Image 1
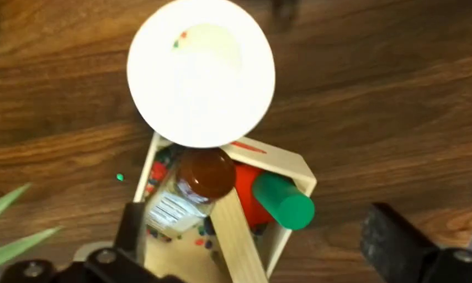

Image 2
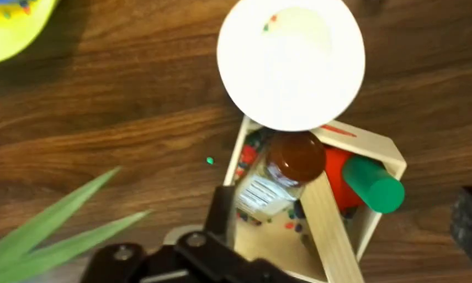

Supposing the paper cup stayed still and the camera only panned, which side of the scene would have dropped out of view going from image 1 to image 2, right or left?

Right

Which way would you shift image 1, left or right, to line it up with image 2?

Right

